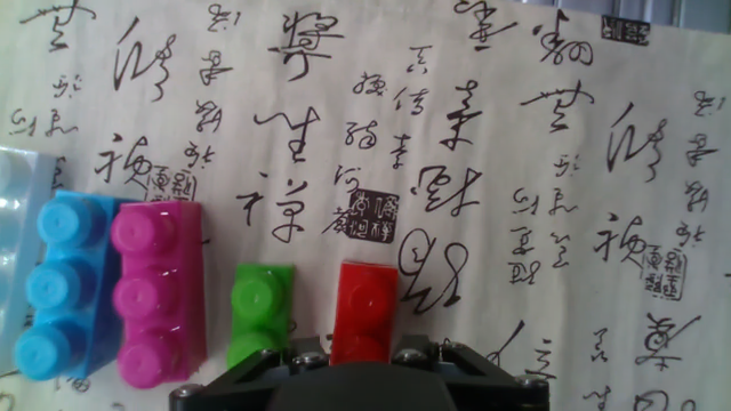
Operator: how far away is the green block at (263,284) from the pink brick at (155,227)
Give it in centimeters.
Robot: About 6.1 cm.
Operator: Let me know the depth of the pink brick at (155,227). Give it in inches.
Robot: The camera is 9.9 in from the pink brick at (155,227).
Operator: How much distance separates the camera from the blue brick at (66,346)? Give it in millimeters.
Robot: About 252 mm from the camera.
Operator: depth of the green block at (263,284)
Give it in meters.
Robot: The camera is 0.272 m from the green block at (263,284).
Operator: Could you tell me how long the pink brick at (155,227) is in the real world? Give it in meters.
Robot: It's about 0.088 m long.
